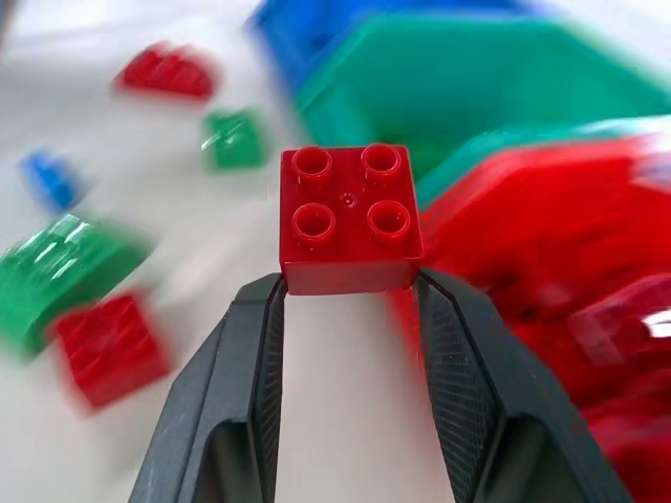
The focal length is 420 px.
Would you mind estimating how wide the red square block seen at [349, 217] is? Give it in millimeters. 32 mm.
